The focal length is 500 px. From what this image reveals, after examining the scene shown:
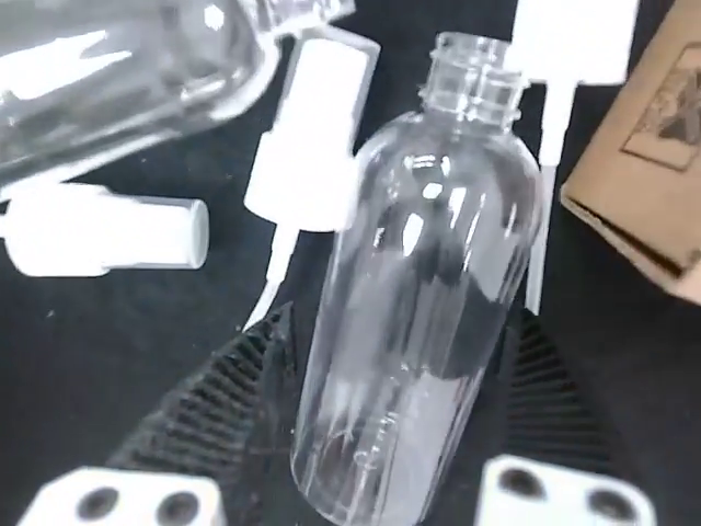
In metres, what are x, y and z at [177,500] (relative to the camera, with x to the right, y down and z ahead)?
(-0.025, 0.037, 0.076)

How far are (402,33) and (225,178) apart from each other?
0.182 ft

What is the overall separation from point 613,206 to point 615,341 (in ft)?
0.19

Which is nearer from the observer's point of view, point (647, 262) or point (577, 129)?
point (647, 262)

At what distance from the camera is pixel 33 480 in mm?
173

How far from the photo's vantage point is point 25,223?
117 millimetres

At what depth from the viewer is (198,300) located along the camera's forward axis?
0.14 meters

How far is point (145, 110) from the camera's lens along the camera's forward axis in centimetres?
11.6

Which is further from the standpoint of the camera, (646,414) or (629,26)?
(646,414)

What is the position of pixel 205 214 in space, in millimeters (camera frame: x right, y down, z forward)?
(-36, -11, 130)

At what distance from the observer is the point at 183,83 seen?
113 millimetres

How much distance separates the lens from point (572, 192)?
0.12m

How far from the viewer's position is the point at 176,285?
0.14 m

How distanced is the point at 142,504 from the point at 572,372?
3.23 inches

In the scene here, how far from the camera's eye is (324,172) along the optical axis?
112 mm

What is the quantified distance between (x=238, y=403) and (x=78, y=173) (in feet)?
0.25

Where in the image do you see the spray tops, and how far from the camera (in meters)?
(312,132), 0.112 meters
